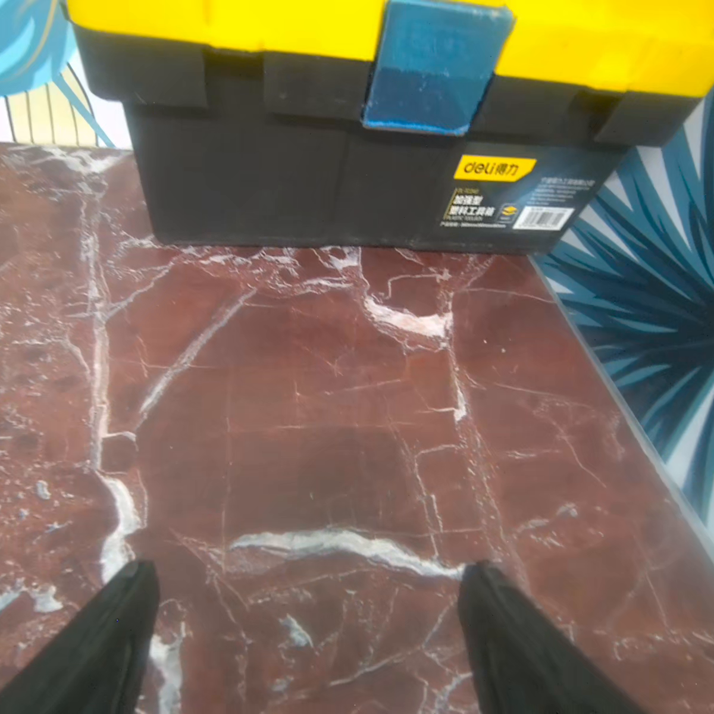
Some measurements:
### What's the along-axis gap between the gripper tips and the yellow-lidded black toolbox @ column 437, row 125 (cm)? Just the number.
20.3

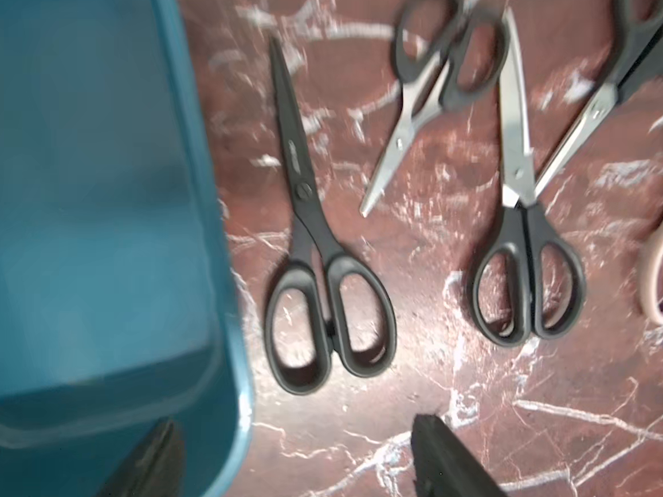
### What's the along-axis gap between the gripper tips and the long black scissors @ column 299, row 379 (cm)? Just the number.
9.1

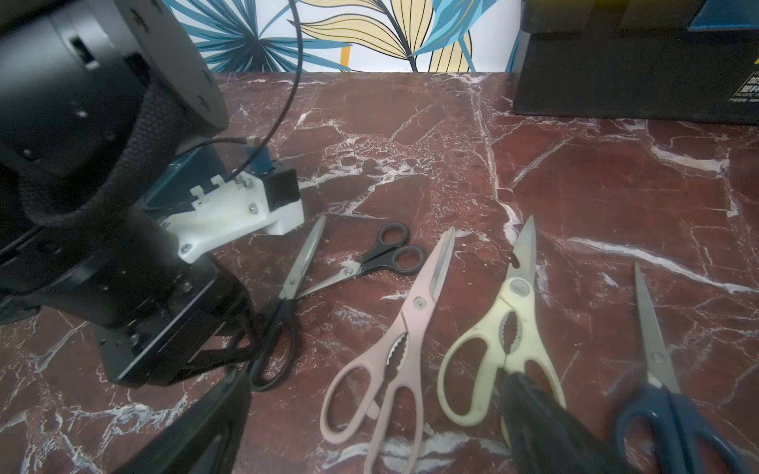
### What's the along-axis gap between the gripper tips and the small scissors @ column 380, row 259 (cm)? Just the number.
16.8

